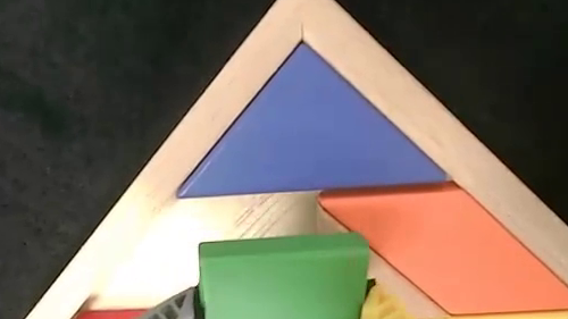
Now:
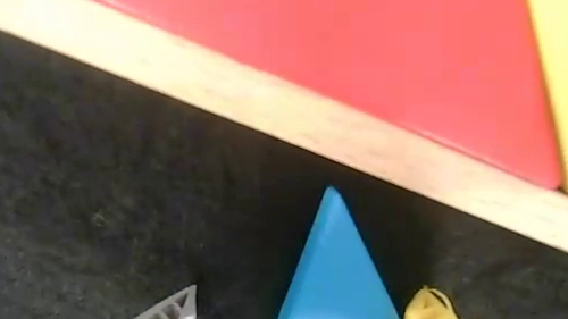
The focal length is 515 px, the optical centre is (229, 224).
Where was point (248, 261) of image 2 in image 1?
out of view
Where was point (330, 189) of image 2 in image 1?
out of view
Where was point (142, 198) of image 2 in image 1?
out of view
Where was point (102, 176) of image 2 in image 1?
out of view
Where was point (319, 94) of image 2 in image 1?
out of view
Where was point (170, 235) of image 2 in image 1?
out of view
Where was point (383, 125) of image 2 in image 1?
out of view
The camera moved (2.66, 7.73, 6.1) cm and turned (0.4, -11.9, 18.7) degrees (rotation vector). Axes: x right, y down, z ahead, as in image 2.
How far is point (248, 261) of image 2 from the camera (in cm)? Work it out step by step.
Same point in image 1: out of view, so can't triangulate
Estimated depth: about 11.3 cm
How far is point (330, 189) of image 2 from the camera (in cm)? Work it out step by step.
Same point in image 1: out of view, so can't triangulate
Estimated depth: about 10.1 cm
